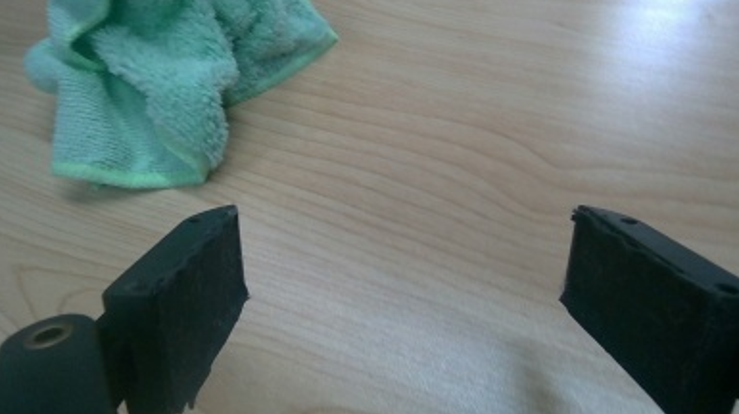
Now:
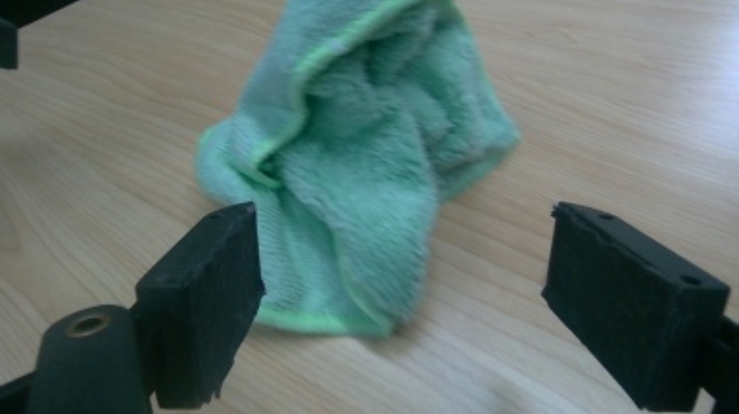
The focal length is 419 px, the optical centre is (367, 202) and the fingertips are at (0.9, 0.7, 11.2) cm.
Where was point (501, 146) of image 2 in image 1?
[314, 40]
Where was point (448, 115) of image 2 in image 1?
[252, 7]
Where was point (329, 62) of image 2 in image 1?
out of view
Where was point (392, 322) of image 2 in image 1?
[204, 167]
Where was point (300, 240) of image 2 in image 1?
[126, 115]
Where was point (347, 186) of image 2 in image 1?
[156, 61]
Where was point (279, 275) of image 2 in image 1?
[104, 138]
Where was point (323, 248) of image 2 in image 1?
[144, 117]
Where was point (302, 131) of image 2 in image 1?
[109, 14]
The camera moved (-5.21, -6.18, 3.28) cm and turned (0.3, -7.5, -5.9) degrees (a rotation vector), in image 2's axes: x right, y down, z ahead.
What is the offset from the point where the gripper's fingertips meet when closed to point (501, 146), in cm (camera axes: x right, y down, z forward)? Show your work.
Match in image 1: (314, 40)
Lens distortion: small
Corrected for the turn = (314, 40) rotated by (-0.3, 7.5, 5.9) degrees = (386, 42)
Shift in x = 386 - 501 = -115 px
Pixels from centre = 386 - 367 = 19 px
Depth = (focal length * move right - pixels from centre * move ahead) / shift = (419 * (-5.21) - 19 * 3.28) / (-115) = (-2182.99 - 62.32) / (-115) = -2245.31 / (-115) = 19.5 cm
Right of the camera = (x - centre x) * depth / focal length = (501 - 367) * 19.5 / 419 = 6.2 cm
Down from the camera = (y - centre y) * depth / focal length = (146 - 202) * 19.5 / 419 = -2.6 cm
Offset = (right, down, depth) - fingertips = (6.2, -2.6, 19.5) - (0.9, 0.7, 11.2) = (5.3, -3.3, 8.3) cm
Between the fingers? no
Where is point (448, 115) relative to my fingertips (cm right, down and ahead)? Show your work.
Match in image 1: (252, 7)
Lens distortion: small
Corrected for the turn = (252, 7) rotated by (-0.3, 7.5, 5.9) degrees = (329, 6)
Shift in x = 329 - 448 = -119 px
Pixels from centre = 329 - 367 = -38 px
Depth = (focal length * move right - pixels from centre * move ahead) / shift = (419 * (-5.21) - (-38) * 3.28) / (-119) = (-2182.99 - (-124.64)) / (-119) = -2058.35 / (-119) = 17.3 cm
Right of the camera = (x - centre x) * depth / focal length = (448 - 367) * 17.3 / 419 = 3.3 cm
Down from the camera = (y - centre y) * depth / focal length = (115 - 202) * 17.3 / 419 = -3.6 cm
Offset = (right, down, depth) - fingertips = (3.3, -3.6, 17.3) - (0.9, 0.7, 11.2) = (2.4, -4.3, 6.1) cm
Between the fingers? no
